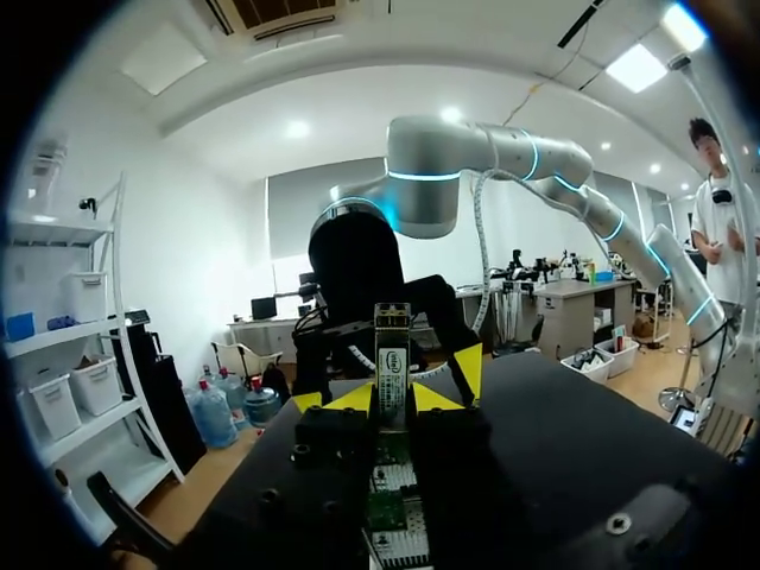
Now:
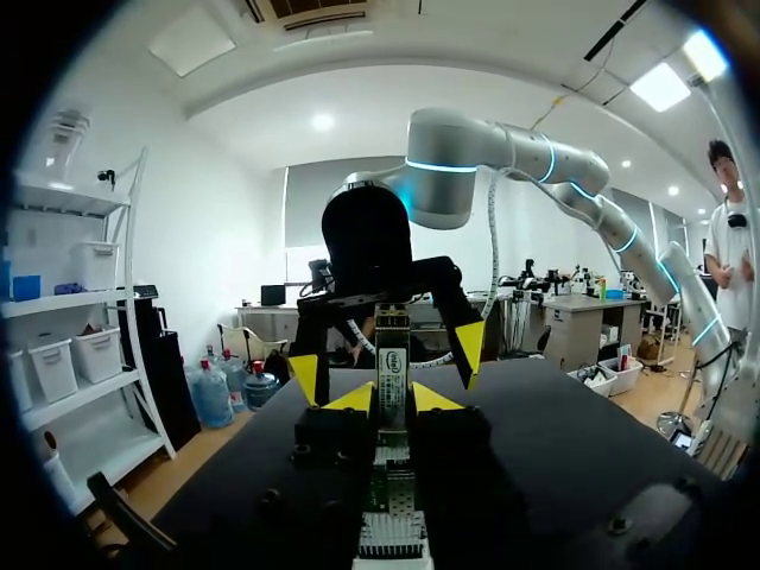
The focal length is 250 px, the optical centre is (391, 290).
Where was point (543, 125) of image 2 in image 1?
[520, 114]
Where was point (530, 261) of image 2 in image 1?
[517, 252]
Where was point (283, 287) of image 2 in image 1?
[273, 299]
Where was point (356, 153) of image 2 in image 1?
[336, 158]
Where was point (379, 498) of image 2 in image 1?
[396, 517]
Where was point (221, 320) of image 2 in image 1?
[214, 338]
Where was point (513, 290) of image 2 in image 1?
[503, 281]
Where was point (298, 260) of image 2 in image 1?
[286, 271]
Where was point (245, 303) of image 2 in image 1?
[236, 318]
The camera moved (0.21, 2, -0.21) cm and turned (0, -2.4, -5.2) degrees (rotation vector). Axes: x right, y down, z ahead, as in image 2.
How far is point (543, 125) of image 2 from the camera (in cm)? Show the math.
Match in image 1: (520, 114)
Lens distortion: too large to triangulate
Estimated depth ≈ 183.6 cm
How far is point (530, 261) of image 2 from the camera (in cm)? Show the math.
Match in image 1: (517, 252)
Lens distortion: too large to triangulate
Estimated depth ≈ 207.6 cm
